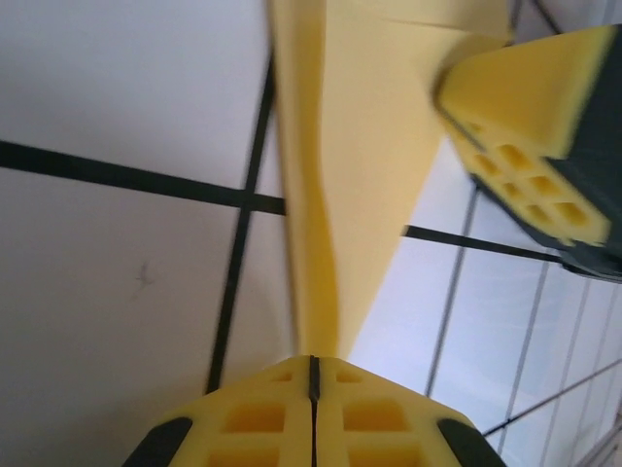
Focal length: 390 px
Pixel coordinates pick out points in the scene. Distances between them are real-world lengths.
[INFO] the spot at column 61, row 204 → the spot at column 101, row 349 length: 2.8 cm
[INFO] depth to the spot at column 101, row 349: 7.2 cm
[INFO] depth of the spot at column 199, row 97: 7.5 cm
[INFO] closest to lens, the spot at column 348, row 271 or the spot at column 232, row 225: the spot at column 232, row 225
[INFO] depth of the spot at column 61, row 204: 6.3 cm
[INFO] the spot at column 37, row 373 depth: 6.6 cm
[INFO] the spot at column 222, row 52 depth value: 7.6 cm
